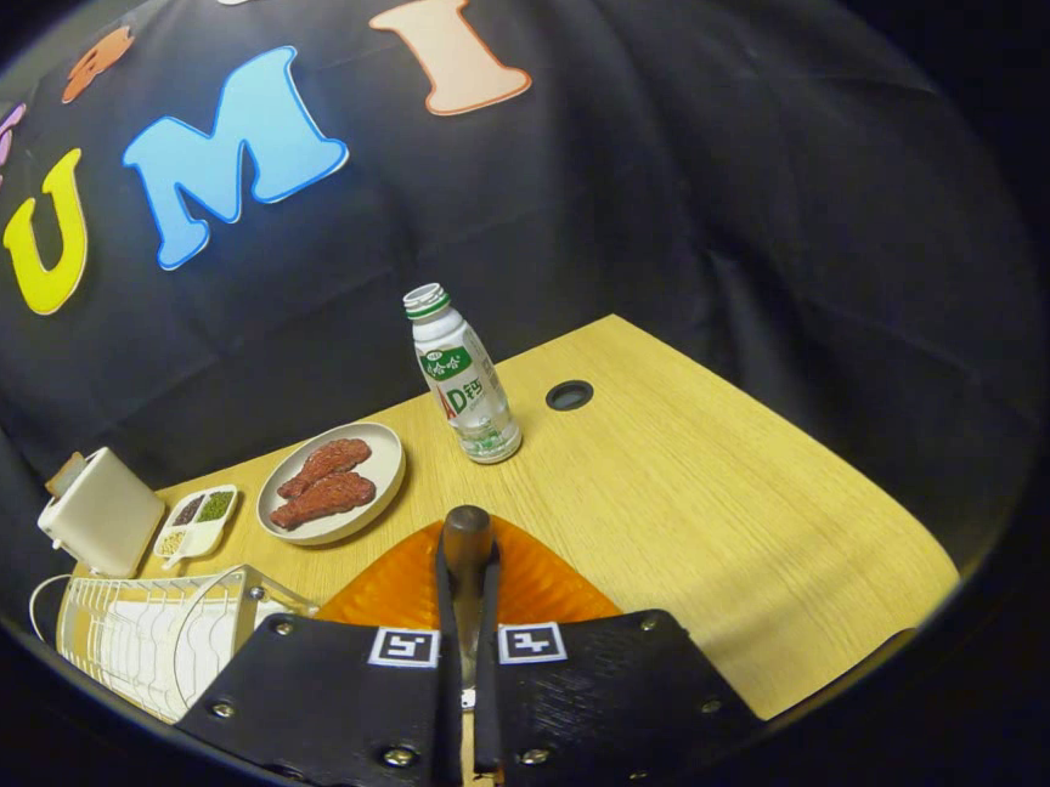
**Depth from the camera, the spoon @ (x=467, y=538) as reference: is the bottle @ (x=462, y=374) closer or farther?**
farther

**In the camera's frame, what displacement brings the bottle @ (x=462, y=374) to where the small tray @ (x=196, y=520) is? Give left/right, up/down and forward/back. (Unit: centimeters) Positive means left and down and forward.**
(38.4, 24.4, 9.6)

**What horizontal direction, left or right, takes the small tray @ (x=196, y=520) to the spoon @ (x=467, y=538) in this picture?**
right

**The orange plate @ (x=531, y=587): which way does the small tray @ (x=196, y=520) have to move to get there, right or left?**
right

